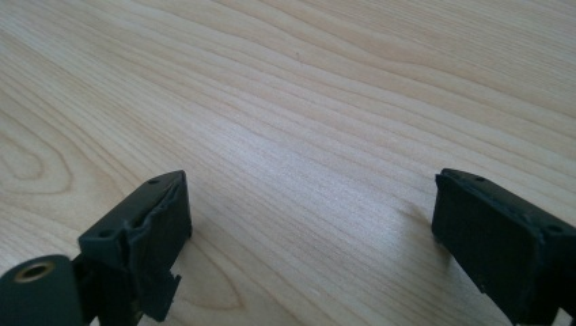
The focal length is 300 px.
<question>Is the surface at (82, 159) or the surface at (31, 25) the nearer one?
A. the surface at (82, 159)
B. the surface at (31, 25)</question>
<answer>A</answer>
<question>Is the surface at (447, 251) or the surface at (424, 95) the nearer one?
A. the surface at (424, 95)
B. the surface at (447, 251)</question>
<answer>B</answer>
<question>Is the surface at (391, 88) or the surface at (78, 223) the nearer one?
A. the surface at (391, 88)
B. the surface at (78, 223)</question>
<answer>B</answer>
<question>How far is the surface at (265, 239) from where the picture was taken?
A. 4.9 centimeters
B. 21.5 centimeters
C. 10.3 centimeters
D. 2.4 centimeters</question>
<answer>C</answer>
<question>How far apart, point to point, are the surface at (265, 239) and the surface at (391, 88)?
A. 5.8 centimeters
B. 8.7 centimeters
C. 12.9 centimeters
D. 19.3 centimeters</question>
<answer>B</answer>
<question>Let me check the distance from the surface at (82, 159) to the surface at (31, 25).
A. 1.1 centimeters
B. 9.5 centimeters
C. 4.6 centimeters
D. 2.2 centimeters</question>
<answer>B</answer>
